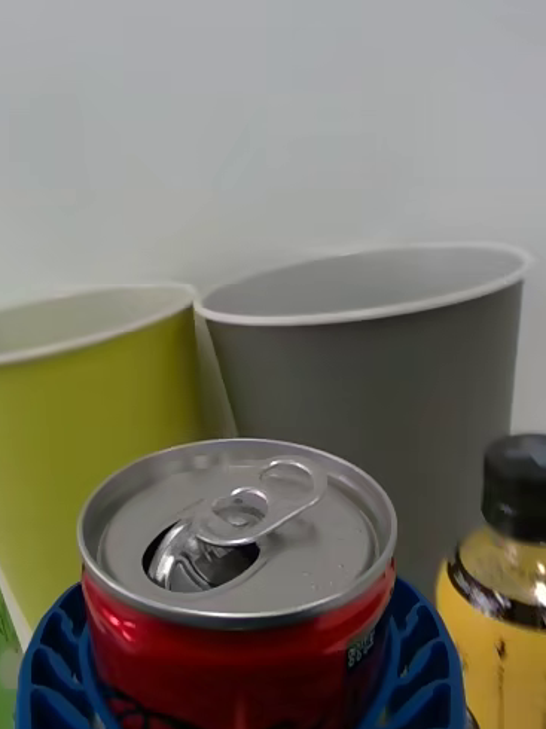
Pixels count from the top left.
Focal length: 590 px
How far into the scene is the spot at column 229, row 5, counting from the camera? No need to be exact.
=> I'd say 40 cm.
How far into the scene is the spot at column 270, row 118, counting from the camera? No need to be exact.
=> I'd say 42 cm.
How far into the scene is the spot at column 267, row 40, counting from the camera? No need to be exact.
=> I'd say 41 cm.
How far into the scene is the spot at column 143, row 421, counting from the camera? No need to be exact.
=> I'd say 35 cm.
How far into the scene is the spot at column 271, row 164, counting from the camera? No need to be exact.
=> I'd say 43 cm.
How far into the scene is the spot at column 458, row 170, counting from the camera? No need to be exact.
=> I'd say 43 cm.
